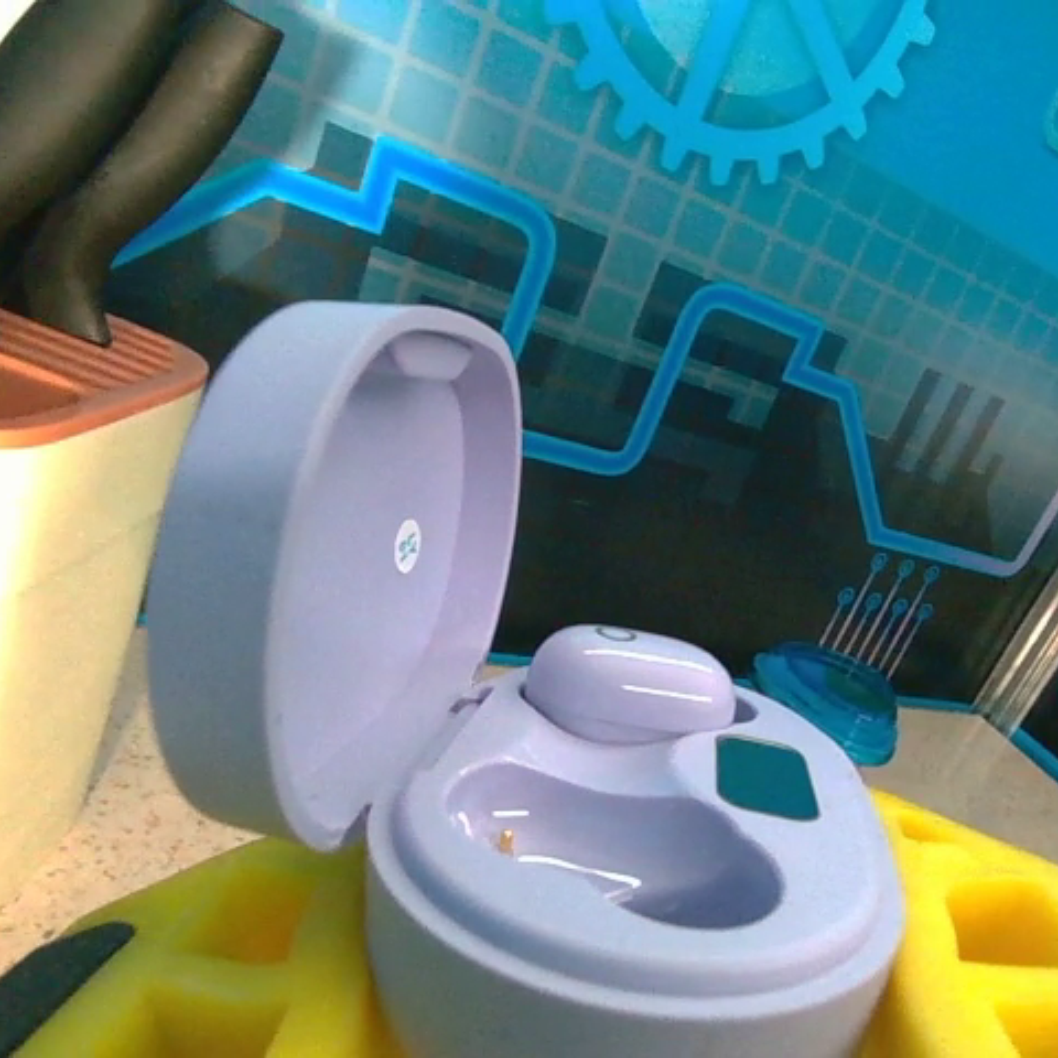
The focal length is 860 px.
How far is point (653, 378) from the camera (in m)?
0.59
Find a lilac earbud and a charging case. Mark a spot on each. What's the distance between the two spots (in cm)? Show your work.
Lilac earbud: pixel (611, 684), depth ~ 8.0 cm
Charging case: pixel (684, 893), depth ~ 6.3 cm
Gap across the image ~ 1.4 cm
Depth gap = 8.0 - 6.3 = 1.7 cm
Distance = sqrt(gap across the image**2 + depth gap**2) = sqrt(1.4**2 + 1.7**2) = 2.2 cm
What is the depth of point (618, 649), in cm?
8.2
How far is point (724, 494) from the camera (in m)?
0.67
